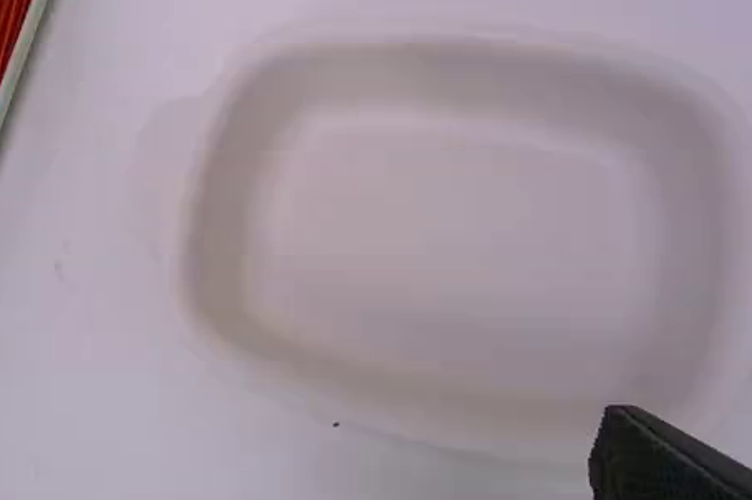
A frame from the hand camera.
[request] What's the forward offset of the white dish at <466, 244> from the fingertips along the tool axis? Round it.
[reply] Around 15 cm to go.
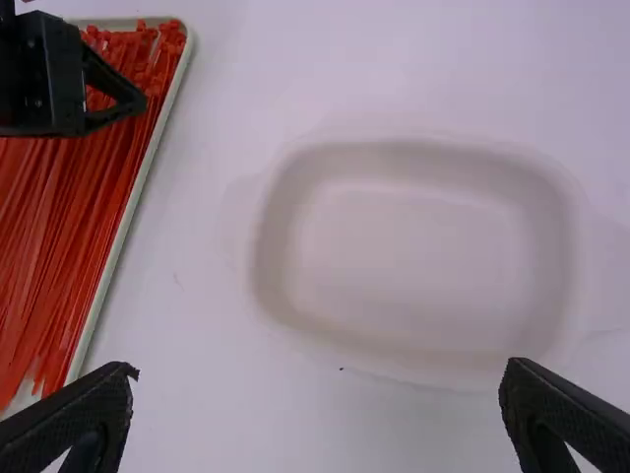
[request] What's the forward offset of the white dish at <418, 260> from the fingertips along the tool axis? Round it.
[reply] Around 16 cm to go.
